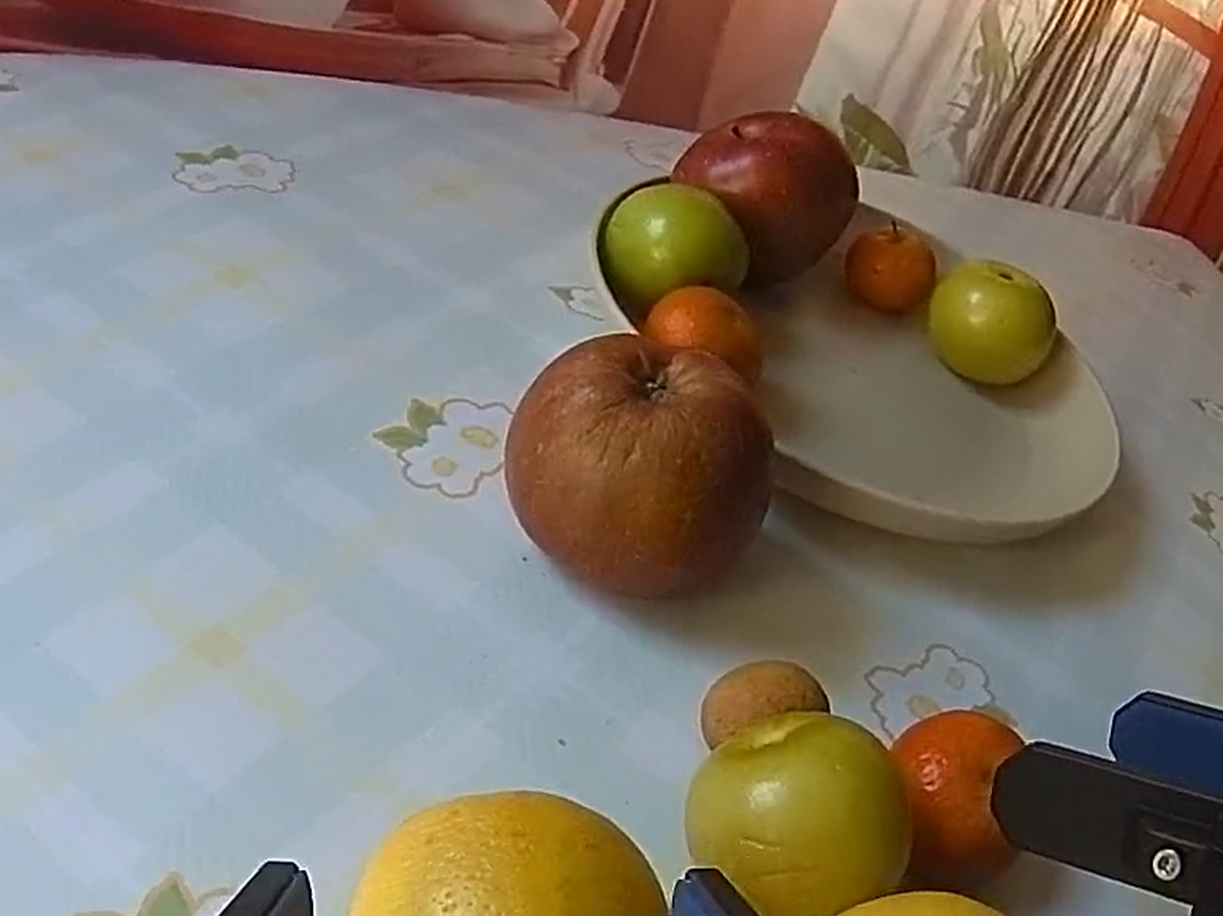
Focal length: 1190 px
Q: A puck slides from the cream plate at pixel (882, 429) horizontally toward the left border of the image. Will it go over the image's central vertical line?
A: Yes
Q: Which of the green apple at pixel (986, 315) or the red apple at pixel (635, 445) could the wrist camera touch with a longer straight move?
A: The green apple
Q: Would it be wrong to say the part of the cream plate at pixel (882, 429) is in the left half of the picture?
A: Yes
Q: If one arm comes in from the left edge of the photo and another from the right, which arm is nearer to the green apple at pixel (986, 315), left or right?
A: Right
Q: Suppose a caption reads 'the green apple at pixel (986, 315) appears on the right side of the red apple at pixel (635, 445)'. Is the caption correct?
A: Yes
